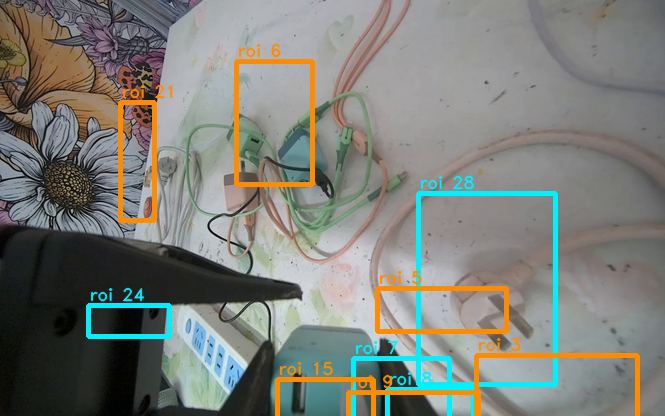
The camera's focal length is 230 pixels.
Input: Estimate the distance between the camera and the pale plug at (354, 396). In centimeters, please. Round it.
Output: roughly 7 centimeters
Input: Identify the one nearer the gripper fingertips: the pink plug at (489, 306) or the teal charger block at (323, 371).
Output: the teal charger block
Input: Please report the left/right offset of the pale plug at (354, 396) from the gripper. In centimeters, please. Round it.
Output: right: 1 centimeter
